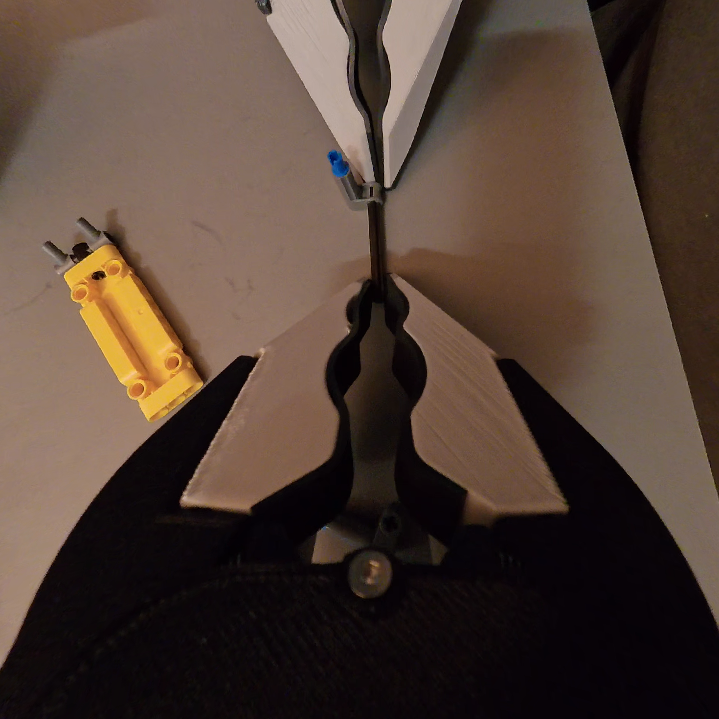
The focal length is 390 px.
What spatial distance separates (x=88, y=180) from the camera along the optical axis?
177 millimetres

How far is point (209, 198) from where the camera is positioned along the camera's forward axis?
0.549 ft

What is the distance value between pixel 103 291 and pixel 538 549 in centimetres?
17.8

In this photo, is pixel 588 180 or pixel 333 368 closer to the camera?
pixel 333 368

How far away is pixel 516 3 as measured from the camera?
0.524ft

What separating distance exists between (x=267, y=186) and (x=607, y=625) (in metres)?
0.172

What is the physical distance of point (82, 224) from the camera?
6.28 inches

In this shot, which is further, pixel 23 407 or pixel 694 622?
pixel 23 407

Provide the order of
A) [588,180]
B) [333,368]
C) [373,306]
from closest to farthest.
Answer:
[333,368] → [373,306] → [588,180]

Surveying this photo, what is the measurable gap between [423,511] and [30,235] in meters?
0.204

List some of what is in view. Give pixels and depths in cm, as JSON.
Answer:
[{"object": "yellow studded brick", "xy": [131, 337], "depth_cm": 16.1}, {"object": "thin black axle", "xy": [375, 241], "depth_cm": 15.0}, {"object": "grey table", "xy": [136, 99], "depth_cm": 18.0}]

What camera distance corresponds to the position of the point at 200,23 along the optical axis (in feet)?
0.594

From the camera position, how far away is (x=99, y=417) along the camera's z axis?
160 millimetres

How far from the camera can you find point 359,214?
0.515 ft

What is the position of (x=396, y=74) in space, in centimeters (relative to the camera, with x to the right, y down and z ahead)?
(1.2, -9.4, 12.0)

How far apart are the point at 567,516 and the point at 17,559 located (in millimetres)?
188

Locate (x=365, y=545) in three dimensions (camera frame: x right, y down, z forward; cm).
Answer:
(0.3, 6.0, 13.6)

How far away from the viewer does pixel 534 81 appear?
0.154 meters
